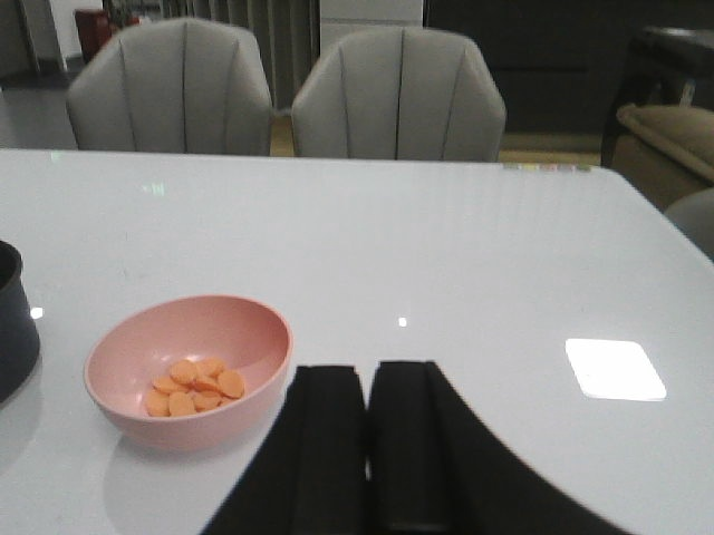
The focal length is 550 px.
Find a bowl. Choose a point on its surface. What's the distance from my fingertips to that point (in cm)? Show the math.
Where the fingertips would meet: at (367, 405), depth ≈ 11.7 cm
Bowl: at (237, 329), depth ≈ 43.1 cm
Forward = object depth - fingertip depth = 43.1 - 11.7 = 31.4 cm
Right of the fingertips ≈ -9.4 cm
Down from the fingertips ≈ 2.7 cm
Straight-line distance = √(forward² + right² + down²) = √(31.4² + (-9.4)² + 2.7²) = 32.9 cm
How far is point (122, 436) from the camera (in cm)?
37.9
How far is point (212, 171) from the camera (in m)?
0.851
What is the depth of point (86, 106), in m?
1.280
